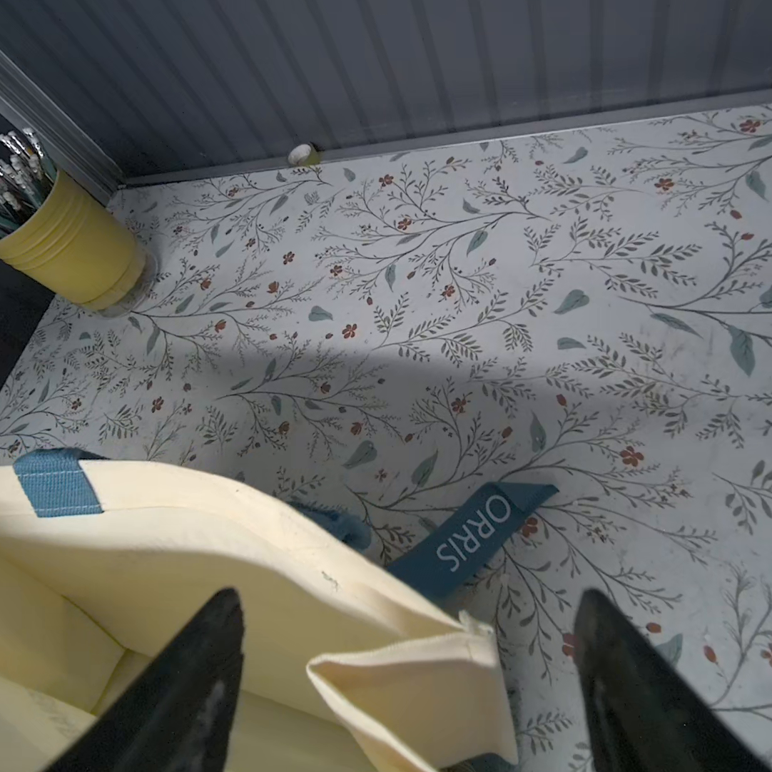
How far must I translate sideways so my jaws align with the blue handle in centimetres? -> Centering the tool tip on the blue handle calls for a sideways translation of 15.5 centimeters left.
Looking at the image, is the blue tag situated on the gripper's left or right? -> Aligning the TCP with the blue tag requires a shift to the right.
how far forward must the claw go to be level with the blue handle
I need it in centimetres. -> Along the tool axis, the blue handle sits beyond the tool tip by 9.5 centimeters.
